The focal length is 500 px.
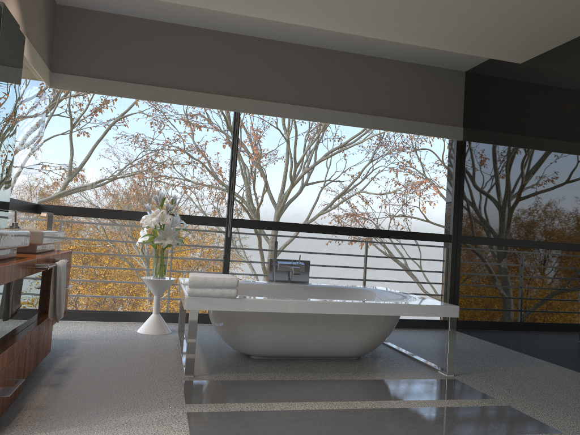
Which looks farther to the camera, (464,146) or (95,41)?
(464,146)

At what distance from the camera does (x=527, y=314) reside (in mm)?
4607

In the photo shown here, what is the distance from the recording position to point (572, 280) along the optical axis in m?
4.14

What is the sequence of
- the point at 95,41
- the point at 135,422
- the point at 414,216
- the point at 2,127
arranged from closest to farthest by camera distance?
the point at 135,422
the point at 2,127
the point at 95,41
the point at 414,216

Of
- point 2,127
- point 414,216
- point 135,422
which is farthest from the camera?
point 414,216

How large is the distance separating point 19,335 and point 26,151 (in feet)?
11.7

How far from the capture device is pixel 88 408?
2506 millimetres

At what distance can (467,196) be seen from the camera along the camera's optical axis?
5664mm

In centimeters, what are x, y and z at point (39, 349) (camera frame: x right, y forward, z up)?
(-150, 301, -82)

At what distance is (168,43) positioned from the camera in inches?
199

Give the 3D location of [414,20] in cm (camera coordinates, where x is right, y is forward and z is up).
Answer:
(103, 417, 159)

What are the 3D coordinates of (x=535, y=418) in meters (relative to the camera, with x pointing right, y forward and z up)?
(1.37, 2.79, -1.15)

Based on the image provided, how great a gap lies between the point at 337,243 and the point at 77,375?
14.8 ft

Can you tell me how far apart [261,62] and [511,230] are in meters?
3.04

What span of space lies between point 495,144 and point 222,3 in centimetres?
309

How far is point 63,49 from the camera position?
4798 mm

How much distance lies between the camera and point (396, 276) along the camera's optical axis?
7.44m

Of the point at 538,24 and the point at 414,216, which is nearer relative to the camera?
the point at 538,24

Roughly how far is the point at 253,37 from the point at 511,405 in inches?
162

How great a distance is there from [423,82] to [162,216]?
3320 millimetres

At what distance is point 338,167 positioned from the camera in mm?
7323

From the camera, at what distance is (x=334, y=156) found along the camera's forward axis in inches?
289

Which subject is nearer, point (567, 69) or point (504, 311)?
point (567, 69)
